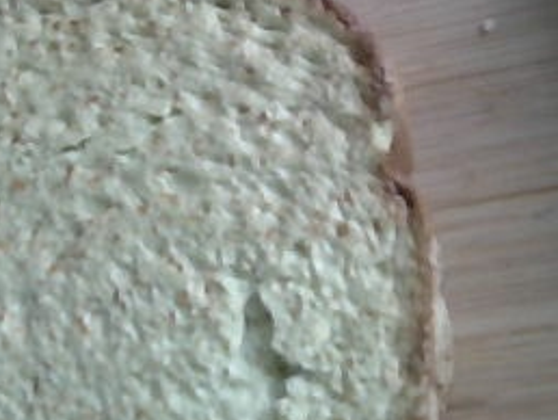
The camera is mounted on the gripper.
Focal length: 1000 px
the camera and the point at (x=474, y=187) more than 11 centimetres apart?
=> Yes
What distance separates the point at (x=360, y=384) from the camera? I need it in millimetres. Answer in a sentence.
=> In this image, the depth of the point at (x=360, y=384) is roughly 161 millimetres.
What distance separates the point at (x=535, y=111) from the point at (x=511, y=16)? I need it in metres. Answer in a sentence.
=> Between the point at (x=535, y=111) and the point at (x=511, y=16), the distance is 0.018 metres.
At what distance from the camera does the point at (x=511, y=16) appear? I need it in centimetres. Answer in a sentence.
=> Along the camera's viewing axis, the point at (x=511, y=16) is 17.9 centimetres out.
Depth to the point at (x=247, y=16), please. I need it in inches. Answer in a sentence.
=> Relative to the camera, the point at (x=247, y=16) sits at a depth of 6.8 inches.
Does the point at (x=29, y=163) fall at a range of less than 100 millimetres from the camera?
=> No
